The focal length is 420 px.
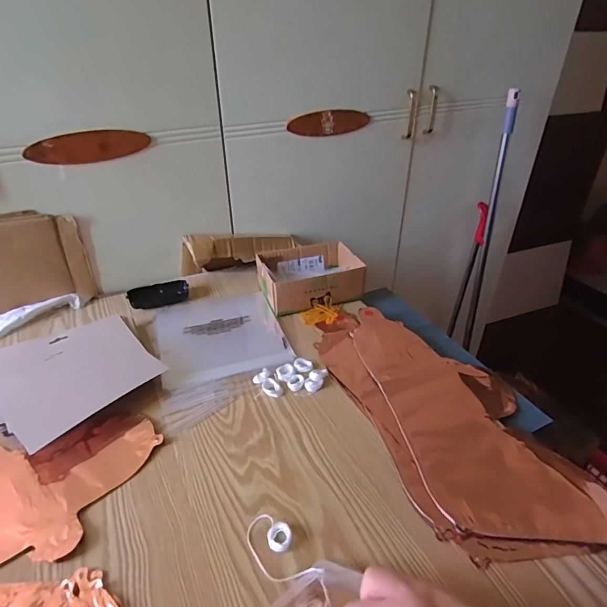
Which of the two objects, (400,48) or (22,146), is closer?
(22,146)

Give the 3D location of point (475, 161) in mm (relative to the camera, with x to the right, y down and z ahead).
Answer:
(448, -369, 1088)

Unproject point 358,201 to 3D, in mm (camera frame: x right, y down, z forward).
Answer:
(147, -271, 1108)

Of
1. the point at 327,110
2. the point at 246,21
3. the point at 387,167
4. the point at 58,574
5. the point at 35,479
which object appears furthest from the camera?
the point at 387,167

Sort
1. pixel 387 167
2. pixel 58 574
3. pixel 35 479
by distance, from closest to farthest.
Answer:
1. pixel 58 574
2. pixel 35 479
3. pixel 387 167

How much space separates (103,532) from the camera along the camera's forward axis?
0.445 m

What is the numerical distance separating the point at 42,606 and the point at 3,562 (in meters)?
0.073

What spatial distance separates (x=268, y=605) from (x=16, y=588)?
0.791 feet

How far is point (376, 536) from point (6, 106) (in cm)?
79.5

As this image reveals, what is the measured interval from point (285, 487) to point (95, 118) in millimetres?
656

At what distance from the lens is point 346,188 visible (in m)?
1.092

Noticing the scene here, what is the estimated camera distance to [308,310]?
2.564 ft

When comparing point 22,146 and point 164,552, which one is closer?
point 164,552

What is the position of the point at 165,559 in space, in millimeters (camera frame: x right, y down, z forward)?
(-139, 258, 421)

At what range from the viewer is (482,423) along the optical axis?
56.8 cm

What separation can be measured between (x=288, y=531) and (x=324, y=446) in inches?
4.82

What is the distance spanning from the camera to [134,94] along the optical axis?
2.312ft

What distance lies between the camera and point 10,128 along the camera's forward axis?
65.7 cm

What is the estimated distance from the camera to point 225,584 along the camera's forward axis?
1.321 ft

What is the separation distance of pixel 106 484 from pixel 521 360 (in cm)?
186.7

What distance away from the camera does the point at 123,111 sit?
28.03 inches

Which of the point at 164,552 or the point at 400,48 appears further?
the point at 400,48

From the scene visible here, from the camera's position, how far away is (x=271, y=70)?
2.689 feet
